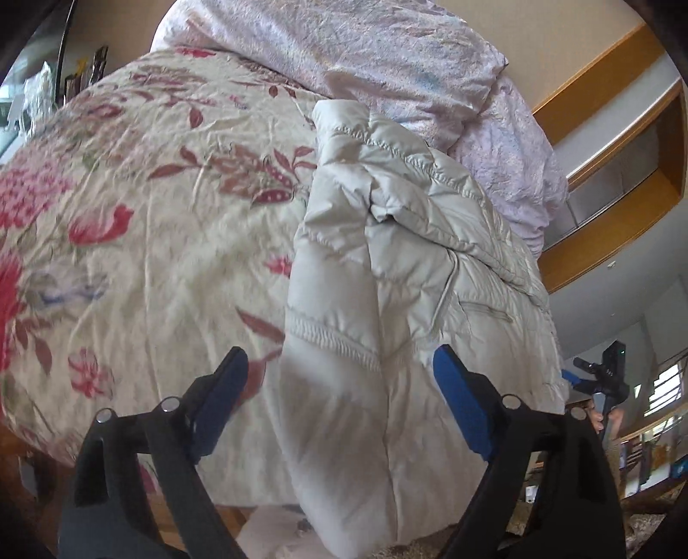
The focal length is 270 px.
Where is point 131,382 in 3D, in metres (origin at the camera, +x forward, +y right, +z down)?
(0.090, -0.101, 0.049)

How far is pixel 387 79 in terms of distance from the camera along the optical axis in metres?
0.35

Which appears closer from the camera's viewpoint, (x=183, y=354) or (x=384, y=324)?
(x=183, y=354)

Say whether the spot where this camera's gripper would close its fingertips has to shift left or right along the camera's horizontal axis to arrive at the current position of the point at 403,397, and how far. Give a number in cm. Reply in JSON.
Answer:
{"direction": "right", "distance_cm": 3.5}

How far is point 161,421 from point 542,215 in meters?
0.92

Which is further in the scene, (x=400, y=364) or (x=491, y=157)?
(x=491, y=157)

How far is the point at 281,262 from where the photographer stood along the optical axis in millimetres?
177

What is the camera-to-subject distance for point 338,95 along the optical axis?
36.5cm

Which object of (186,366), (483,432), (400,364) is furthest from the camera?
(400,364)

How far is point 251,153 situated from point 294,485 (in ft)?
0.83

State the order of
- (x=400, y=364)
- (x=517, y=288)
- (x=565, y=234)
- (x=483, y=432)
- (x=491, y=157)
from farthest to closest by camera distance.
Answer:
1. (x=565, y=234)
2. (x=491, y=157)
3. (x=517, y=288)
4. (x=400, y=364)
5. (x=483, y=432)

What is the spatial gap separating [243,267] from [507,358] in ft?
0.83

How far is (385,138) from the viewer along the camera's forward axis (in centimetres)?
25.4

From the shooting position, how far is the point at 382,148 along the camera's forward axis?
248 millimetres

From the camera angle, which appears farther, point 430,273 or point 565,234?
point 565,234

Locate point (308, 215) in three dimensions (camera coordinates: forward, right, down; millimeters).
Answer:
(187, -25, -48)

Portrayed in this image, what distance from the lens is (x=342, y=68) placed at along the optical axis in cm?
32.2

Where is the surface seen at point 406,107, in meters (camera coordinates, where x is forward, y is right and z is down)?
(0.390, 0.115, -0.311)

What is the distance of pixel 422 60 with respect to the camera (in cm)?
34.3

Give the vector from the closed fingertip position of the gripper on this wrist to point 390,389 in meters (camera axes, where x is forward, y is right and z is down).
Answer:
(0.007, 0.027, 0.026)

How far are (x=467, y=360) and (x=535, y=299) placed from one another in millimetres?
313

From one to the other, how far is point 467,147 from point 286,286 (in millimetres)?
547

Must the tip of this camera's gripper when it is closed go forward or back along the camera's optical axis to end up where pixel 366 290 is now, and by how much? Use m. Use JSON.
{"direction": "forward", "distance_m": 0.033}

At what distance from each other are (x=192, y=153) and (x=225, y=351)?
158 millimetres

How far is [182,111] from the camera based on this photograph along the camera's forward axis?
0.18 metres

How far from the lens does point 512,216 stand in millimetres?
597

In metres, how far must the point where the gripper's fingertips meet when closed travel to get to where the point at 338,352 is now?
0.003
